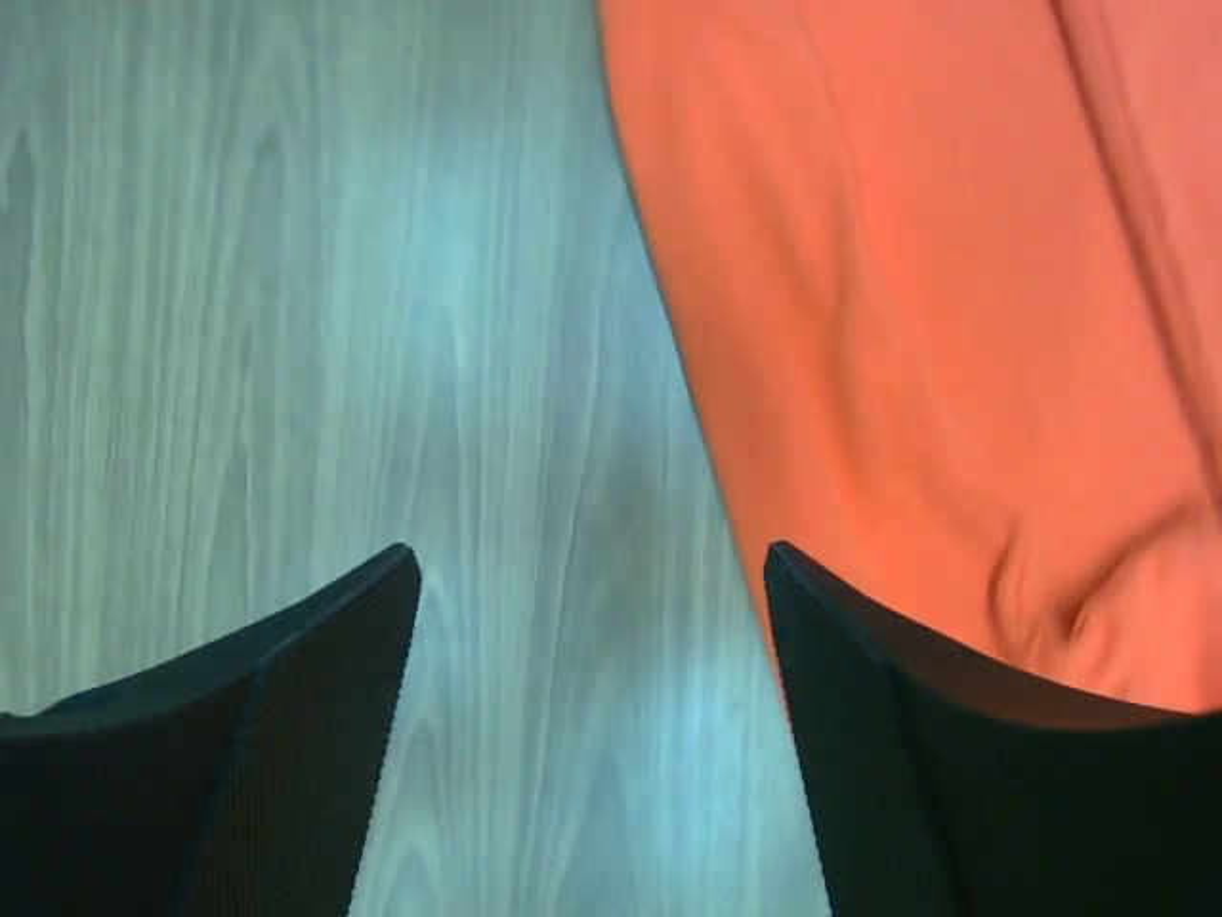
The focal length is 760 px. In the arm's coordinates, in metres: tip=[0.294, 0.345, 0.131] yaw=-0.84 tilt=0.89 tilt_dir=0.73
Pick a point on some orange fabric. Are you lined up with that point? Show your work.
Orange fabric: pixel (930, 220)
Going straight down, the gripper lands at: (601, 525)
Offset right in the image ≈ 0.109 m
Offset up in the image ≈ 0.098 m
Image right, in the arm's axes = (cos(yaw), sin(yaw)) = (cos(-0.84), sin(-0.84)) = (0.667, -0.745)
Image up, in the arm's axes = (-sin(yaw), cos(yaw)) = (0.745, 0.667)
Move = offset right × image right + offset up × image up = 0.109 × (0.667, -0.745) + 0.098 × (0.745, 0.667) = (0.146, -0.016) m
New position = tip + move = (0.294, 0.345) + (0.146, -0.016) = (0.440, 0.329) m
Distance to move = √(0.146² + (-0.016)²) = 0.147 m
Lined up (within 0.02 m)? 0.147 ≥ 0.02, so no
